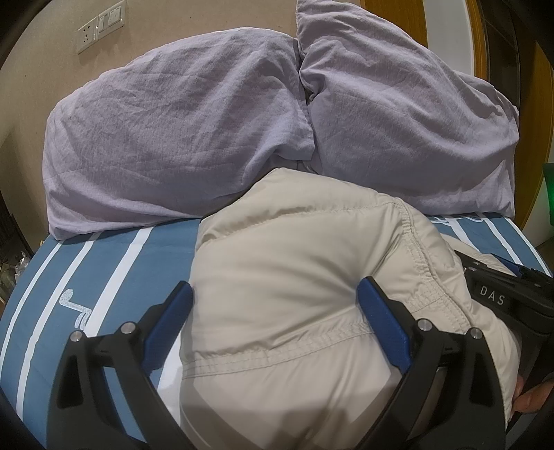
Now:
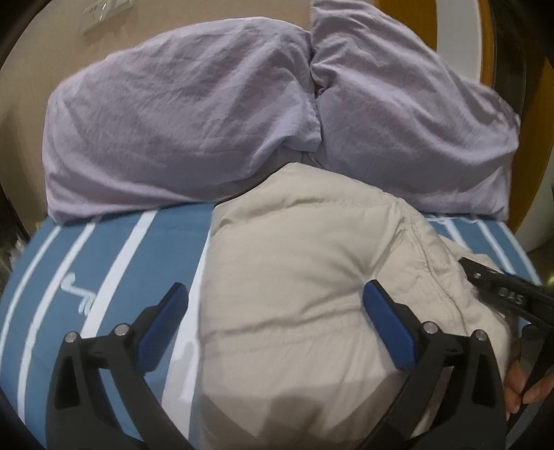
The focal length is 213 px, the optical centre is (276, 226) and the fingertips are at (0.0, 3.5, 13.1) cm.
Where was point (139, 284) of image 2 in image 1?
[133, 298]
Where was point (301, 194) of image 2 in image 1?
[286, 202]
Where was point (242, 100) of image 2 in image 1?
[231, 111]
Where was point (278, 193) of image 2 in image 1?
[261, 203]
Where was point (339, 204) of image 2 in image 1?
[328, 211]
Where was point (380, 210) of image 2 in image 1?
[375, 213]
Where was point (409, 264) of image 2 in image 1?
[408, 269]
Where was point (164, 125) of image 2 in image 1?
[155, 140]
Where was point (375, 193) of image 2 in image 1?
[369, 195]
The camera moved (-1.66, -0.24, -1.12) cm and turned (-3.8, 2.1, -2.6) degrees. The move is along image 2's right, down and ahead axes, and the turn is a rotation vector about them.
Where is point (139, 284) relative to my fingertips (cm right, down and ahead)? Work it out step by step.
Same point in image 1: (133, 298)
Lens distortion: too large to triangulate
Estimated depth: about 21.0 cm
Right of the camera: about -16.4 cm
Down from the camera: about 6.9 cm
Offset = (right, down, depth) - fingertips = (-16.4, 6.9, 21.0) - (0.0, 3.5, 13.1) = (-16.4, 3.4, 7.9) cm
Between the fingers? no
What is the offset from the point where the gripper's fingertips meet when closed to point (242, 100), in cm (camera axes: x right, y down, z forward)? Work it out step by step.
Same point in image 1: (231, 111)
Lens distortion: too large to triangulate
Estimated depth: about 25.2 cm
Right of the camera: about -4.6 cm
Down from the camera: about -17.1 cm
Offset = (right, down, depth) - fingertips = (-4.6, -17.1, 25.2) - (0.0, 3.5, 13.1) = (-4.6, -20.6, 12.1) cm
Between the fingers? no
